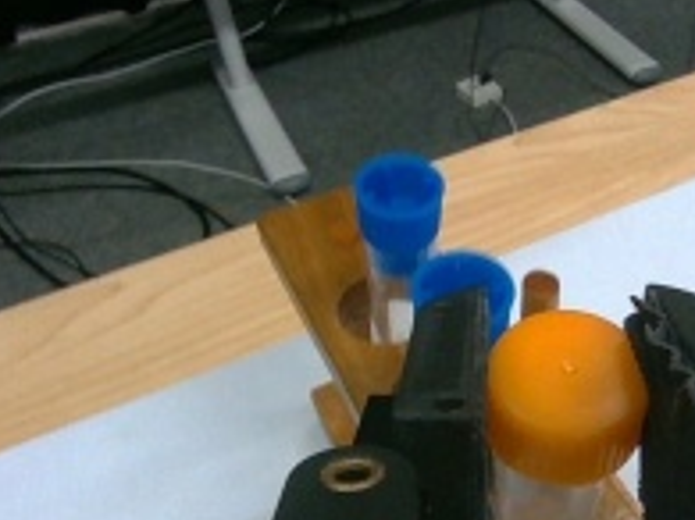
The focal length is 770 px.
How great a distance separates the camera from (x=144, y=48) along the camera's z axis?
1.832 meters

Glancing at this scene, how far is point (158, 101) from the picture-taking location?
5.529ft

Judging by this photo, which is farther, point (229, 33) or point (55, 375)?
point (229, 33)

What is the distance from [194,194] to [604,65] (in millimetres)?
840

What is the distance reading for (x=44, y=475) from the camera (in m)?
0.265

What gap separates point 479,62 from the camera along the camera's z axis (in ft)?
5.312

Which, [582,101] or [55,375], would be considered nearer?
[55,375]

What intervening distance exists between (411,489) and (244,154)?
4.785ft

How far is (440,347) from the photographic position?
8.9 centimetres

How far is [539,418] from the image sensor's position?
82mm

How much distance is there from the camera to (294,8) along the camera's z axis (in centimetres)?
189.0

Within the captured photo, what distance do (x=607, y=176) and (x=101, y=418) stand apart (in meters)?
0.242

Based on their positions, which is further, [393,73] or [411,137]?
[393,73]

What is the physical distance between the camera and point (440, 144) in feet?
4.666

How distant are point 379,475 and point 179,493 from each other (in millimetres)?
197

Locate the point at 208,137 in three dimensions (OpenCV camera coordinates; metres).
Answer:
(-0.253, -0.230, 1.563)

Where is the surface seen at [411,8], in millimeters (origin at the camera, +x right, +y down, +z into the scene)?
(157, -579, 1841)

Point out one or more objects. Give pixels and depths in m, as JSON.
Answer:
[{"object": "orange-capped tube", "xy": [561, 436], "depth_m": 0.081}]
